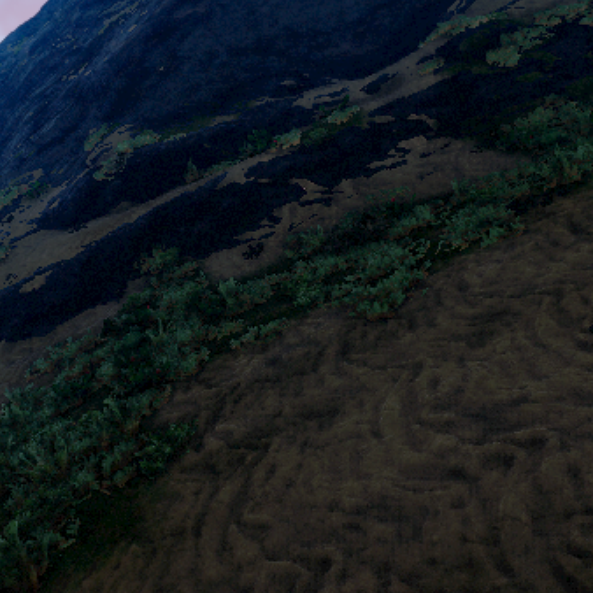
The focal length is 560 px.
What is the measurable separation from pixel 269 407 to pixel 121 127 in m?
14.2

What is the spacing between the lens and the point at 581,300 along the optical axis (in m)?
4.80

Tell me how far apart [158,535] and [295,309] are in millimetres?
3744

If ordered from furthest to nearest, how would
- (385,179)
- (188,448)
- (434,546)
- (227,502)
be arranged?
1. (385,179)
2. (188,448)
3. (227,502)
4. (434,546)

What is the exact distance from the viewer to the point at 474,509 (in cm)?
326

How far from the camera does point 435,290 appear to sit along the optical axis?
20.4 ft

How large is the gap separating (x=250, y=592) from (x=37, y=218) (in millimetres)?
14221

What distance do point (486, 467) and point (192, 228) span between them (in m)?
9.01

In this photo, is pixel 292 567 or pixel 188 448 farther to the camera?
pixel 188 448

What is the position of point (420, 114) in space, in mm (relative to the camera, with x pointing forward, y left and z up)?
(12025, -2635, 3949)

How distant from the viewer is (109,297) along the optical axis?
11.2 meters

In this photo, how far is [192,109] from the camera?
16.3 meters

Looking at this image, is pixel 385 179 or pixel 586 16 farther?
pixel 586 16

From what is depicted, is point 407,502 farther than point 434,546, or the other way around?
point 407,502

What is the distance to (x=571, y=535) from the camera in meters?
2.91

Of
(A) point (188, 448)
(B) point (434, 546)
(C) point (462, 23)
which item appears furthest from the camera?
(C) point (462, 23)

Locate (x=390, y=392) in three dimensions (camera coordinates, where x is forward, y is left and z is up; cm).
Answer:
(466, -71, -72)

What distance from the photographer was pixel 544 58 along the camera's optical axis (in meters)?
12.2

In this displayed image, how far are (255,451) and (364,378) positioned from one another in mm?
1111

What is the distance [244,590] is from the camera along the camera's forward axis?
338 cm

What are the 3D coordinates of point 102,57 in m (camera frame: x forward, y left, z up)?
(20.44, 7.65, 9.42)

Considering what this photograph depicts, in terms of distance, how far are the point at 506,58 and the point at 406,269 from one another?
27.2ft

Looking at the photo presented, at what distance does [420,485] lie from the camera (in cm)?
359
